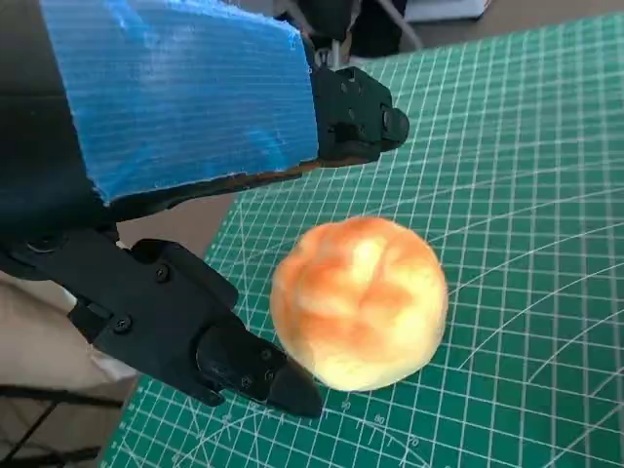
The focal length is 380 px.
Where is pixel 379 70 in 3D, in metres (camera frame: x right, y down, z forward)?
(0.054, -0.131, 0.300)

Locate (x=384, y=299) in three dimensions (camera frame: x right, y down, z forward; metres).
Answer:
(0.027, 0.023, 0.138)

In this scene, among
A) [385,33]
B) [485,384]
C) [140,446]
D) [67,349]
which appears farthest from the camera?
[385,33]

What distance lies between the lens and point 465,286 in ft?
0.579

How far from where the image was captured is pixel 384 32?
116.4 centimetres

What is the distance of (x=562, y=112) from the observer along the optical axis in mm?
209

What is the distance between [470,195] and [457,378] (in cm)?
9.6

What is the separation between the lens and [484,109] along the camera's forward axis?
233 millimetres

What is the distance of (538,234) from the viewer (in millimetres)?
176

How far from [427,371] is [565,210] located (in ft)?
0.328

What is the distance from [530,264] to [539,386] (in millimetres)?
53

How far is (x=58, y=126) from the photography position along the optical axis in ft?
0.164

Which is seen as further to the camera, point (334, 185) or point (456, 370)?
point (334, 185)

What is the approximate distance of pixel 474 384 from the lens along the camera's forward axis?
0.500 ft

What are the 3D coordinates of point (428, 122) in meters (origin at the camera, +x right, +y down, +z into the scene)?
(0.076, -0.074, 0.246)

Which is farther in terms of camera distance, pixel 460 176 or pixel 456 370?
pixel 460 176

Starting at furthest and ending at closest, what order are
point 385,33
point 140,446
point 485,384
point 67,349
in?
point 385,33
point 67,349
point 140,446
point 485,384

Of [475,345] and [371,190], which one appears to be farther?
[371,190]

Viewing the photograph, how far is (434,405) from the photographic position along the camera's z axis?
0.505ft

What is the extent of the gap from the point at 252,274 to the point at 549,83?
21.1 cm

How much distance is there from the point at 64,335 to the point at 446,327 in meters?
0.723

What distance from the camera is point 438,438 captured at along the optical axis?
0.147 metres

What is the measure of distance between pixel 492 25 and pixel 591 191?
120.2cm
